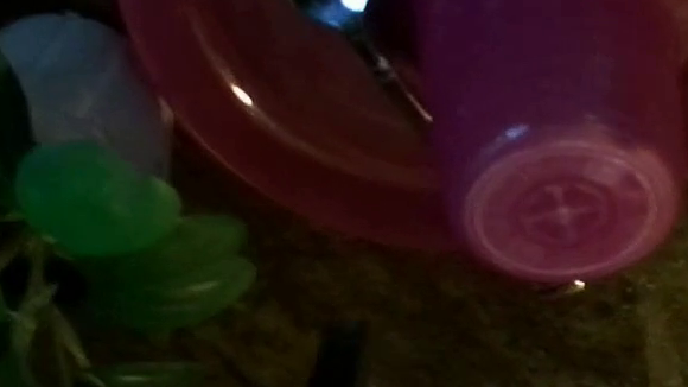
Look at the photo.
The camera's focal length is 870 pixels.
Measured point to point, the wide magenta dish seen at (x=310, y=148) and the potted plant seen at (x=96, y=195) are 11.1 centimeters apart.
Looking through the camera, the potted plant seen at (x=96, y=195) is about 19.8 centimeters away.
Looking through the camera, the spot at (x=584, y=378) is about 39.1 centimeters away.
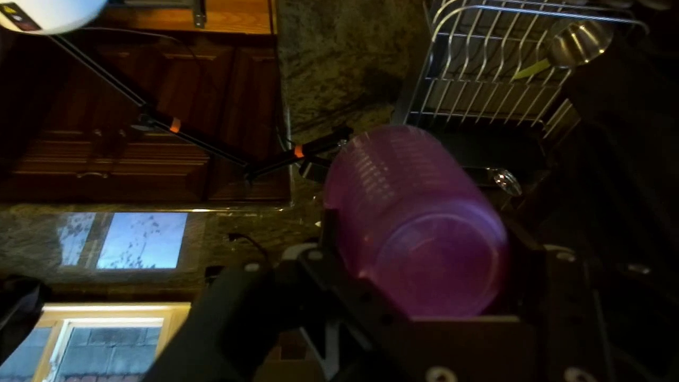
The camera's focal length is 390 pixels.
Measured point to point, the purple cup seen at (x=414, y=181) and the spot at (x=104, y=160) are 140.7 centimeters apart.
Looking through the camera, the spot at (x=455, y=207) is about 13.3 centimeters away.
Looking through the camera, the spot at (x=333, y=268) is about 11.6 centimeters away.
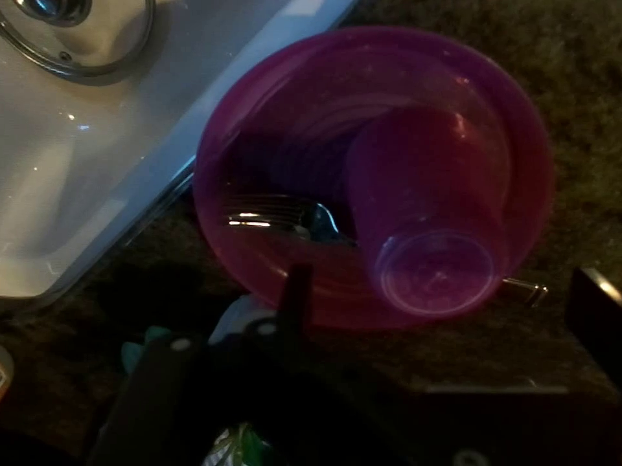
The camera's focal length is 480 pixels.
Measured point to point, the purple cup seen at (x=429, y=201) and the spot at (x=115, y=238) are 21.7 centimeters apart.
Looking through the camera, the purple cup seen at (x=429, y=201) is about 17.7 centimeters away.
Looking through the camera, the spot at (x=487, y=220) is about 17.4 centimeters away.
